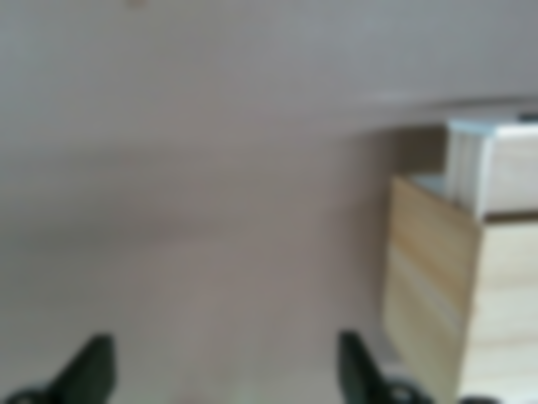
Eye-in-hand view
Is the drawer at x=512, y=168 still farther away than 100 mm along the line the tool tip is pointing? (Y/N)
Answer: Y
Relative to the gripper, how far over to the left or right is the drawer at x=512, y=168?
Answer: 298 mm to the right
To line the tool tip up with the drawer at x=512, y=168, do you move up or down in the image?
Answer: up
